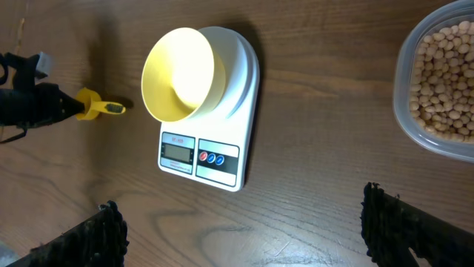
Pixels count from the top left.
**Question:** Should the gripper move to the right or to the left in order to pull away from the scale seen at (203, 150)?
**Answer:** right

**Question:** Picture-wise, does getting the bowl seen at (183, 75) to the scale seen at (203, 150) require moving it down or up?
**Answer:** down

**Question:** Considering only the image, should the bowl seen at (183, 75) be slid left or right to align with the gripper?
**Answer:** right

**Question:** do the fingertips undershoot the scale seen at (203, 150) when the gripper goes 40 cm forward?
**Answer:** No.

